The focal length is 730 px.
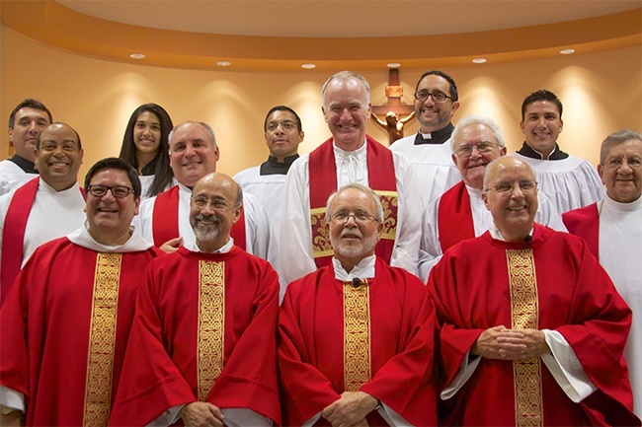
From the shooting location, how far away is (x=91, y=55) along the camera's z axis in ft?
32.2

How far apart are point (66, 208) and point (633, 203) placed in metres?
3.31

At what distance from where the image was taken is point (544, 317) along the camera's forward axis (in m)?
3.59

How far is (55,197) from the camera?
440 cm

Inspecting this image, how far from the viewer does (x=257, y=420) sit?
352cm

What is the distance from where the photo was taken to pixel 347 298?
12.1ft

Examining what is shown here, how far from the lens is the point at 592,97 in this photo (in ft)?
32.6

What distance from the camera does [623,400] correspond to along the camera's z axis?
11.5 ft

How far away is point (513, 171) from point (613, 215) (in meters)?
0.91

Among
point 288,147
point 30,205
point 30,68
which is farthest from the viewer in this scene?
point 30,68

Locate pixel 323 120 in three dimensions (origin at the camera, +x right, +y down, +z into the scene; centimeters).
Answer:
(4, -132, 1038)

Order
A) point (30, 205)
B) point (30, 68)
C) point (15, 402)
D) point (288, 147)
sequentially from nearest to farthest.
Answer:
1. point (15, 402)
2. point (30, 205)
3. point (288, 147)
4. point (30, 68)

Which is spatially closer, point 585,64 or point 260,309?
point 260,309

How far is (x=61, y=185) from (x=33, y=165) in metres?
1.14

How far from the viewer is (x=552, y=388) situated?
355cm

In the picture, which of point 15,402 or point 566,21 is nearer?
point 15,402

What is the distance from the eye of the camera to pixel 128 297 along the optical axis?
149 inches

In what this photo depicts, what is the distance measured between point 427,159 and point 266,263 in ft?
7.69

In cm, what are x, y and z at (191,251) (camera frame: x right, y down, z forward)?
(-67, 20, 378)

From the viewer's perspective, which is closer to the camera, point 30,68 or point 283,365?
point 283,365

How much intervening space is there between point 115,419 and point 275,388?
772mm

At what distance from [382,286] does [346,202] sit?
0.47 meters

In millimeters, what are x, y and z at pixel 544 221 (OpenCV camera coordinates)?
(1327, 47, 4328)
